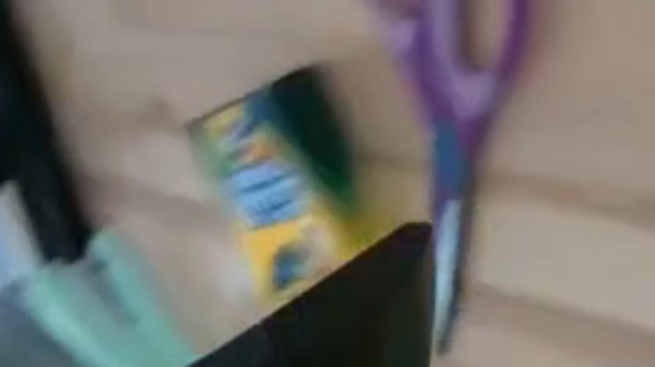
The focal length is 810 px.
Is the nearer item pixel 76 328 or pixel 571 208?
pixel 571 208

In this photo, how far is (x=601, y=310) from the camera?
26.3 centimetres

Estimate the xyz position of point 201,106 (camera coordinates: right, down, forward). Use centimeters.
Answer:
(-5.9, -3.9, 41.7)

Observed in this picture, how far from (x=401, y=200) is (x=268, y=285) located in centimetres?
8.5

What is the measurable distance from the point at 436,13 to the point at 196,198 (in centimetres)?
24.0

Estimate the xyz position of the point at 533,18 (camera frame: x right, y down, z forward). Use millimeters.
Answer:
(61, -49, 235)

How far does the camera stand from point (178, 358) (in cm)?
55.5

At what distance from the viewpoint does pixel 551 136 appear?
248mm

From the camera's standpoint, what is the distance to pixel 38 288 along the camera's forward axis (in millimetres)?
556

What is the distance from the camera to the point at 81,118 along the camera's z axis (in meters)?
0.539

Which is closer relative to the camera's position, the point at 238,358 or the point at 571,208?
the point at 238,358

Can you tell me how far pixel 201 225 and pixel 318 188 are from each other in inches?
6.41

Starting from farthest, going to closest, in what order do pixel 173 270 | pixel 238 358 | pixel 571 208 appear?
pixel 173 270 > pixel 571 208 > pixel 238 358

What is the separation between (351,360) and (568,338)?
0.743ft

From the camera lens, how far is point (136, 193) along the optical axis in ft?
1.713

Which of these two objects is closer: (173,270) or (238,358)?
(238,358)

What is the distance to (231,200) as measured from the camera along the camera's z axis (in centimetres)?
36.7

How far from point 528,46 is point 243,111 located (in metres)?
0.130

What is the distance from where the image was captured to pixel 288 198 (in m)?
0.334

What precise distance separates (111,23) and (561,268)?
29.0 centimetres

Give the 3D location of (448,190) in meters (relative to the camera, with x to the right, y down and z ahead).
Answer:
(0.043, 0.003, 0.288)

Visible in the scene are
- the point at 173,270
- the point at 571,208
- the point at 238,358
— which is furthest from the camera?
the point at 173,270

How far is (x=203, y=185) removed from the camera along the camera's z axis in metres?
0.449
